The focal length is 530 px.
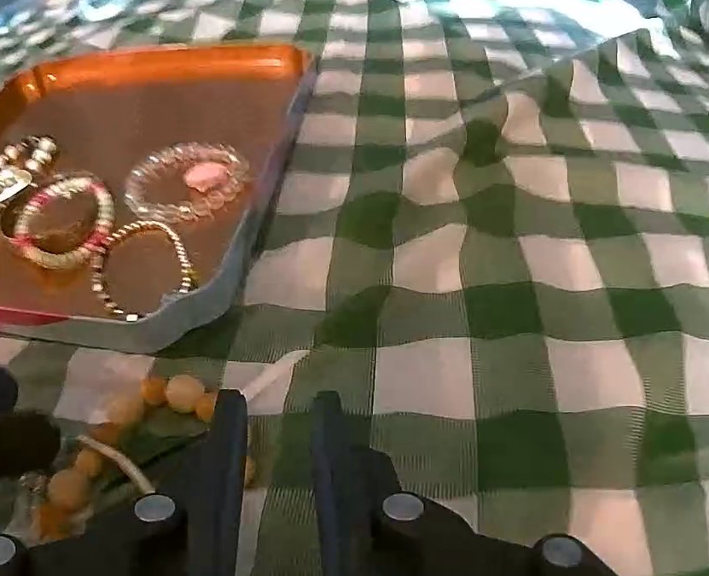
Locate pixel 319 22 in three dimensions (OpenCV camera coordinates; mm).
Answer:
(-23, -216, 390)

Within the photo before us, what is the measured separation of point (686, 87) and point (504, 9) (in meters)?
0.187

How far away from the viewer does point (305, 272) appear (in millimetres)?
201

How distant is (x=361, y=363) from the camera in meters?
0.172

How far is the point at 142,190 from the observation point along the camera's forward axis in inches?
9.56

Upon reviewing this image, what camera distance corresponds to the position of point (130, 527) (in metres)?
0.070

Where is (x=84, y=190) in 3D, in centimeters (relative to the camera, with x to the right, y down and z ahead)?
(-13.3, -4.8, 23.3)

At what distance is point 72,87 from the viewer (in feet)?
1.162

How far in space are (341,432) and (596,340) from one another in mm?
113

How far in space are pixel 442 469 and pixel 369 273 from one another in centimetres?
8.3

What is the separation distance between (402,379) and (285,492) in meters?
0.052

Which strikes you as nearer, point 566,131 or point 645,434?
point 645,434

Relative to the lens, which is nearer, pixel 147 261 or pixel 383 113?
pixel 147 261

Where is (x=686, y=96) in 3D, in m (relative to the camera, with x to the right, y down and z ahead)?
(0.255, -0.137, 0.318)

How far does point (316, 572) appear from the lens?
0.125 m

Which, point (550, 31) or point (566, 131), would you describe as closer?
point (566, 131)

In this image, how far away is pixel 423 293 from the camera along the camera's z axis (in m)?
0.193

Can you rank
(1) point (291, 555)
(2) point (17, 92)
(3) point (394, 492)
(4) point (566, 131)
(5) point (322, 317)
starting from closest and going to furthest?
1. (3) point (394, 492)
2. (1) point (291, 555)
3. (5) point (322, 317)
4. (4) point (566, 131)
5. (2) point (17, 92)

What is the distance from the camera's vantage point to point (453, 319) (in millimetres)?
184

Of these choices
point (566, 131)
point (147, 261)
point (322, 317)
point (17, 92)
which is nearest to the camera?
point (322, 317)

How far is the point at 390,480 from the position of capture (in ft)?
0.304

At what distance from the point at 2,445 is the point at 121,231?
5.18 inches

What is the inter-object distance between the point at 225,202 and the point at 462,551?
0.645ft
